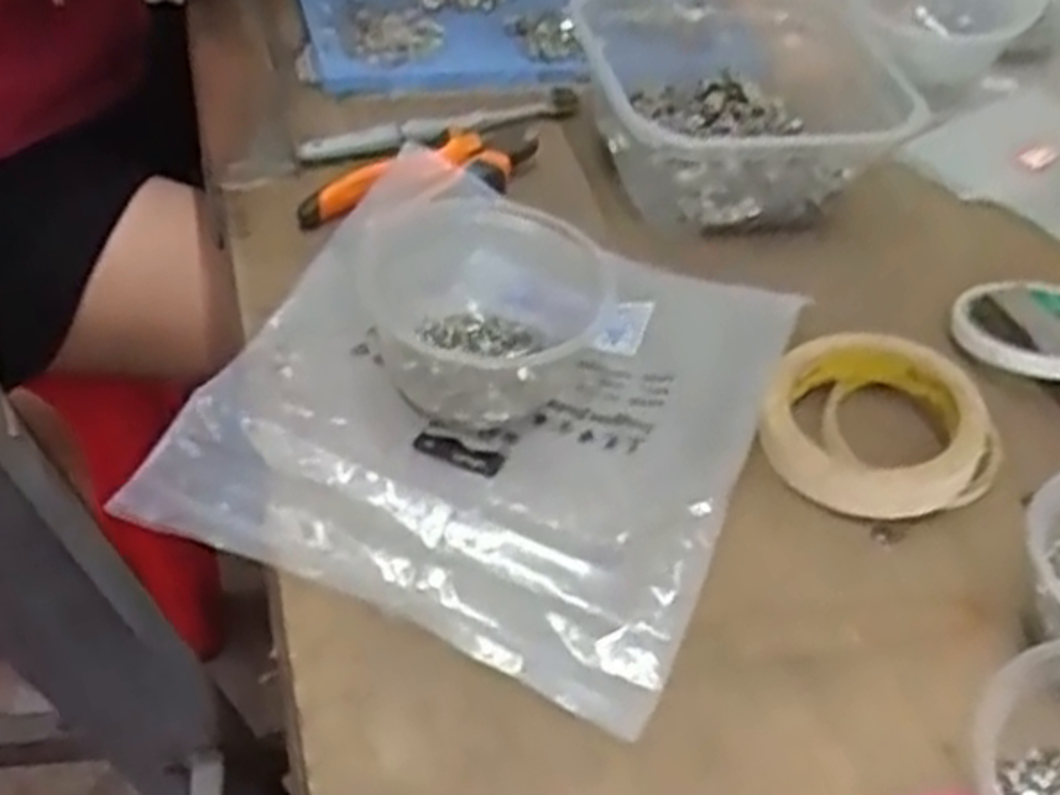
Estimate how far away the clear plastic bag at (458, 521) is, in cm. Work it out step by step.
Edge pixels: (182, 407), (686, 630)
Actual size ≈ 25.5 cm
Apparent size = √((686 - 182)² + (630 - 407)²) = 551 px
Focal length ≈ 1230 px
Distance = focal length × actual size / apparent size = 1230 × 25.5 / 551 = 56.9 cm
